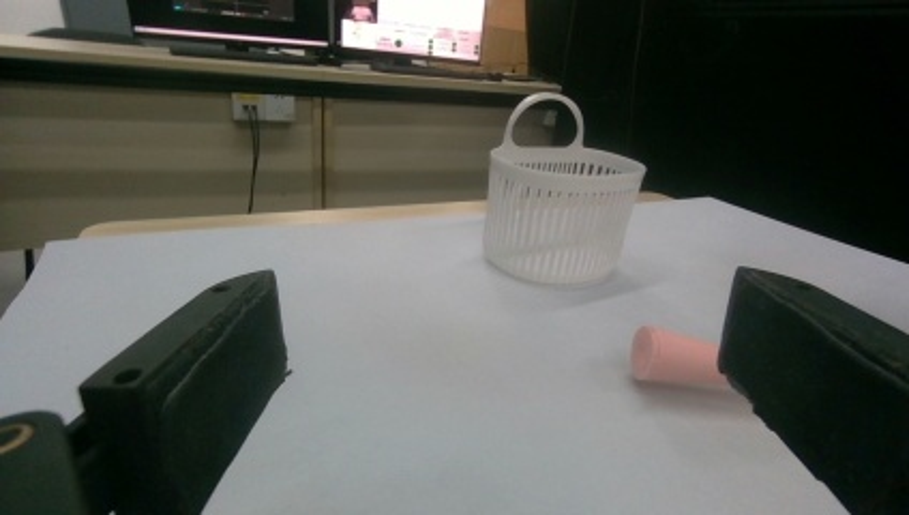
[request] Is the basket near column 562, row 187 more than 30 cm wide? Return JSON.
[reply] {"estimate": false}
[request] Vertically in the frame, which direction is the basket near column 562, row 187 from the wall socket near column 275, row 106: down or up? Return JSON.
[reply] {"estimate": "down"}
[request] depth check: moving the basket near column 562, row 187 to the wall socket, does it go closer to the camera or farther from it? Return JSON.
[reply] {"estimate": "farther"}
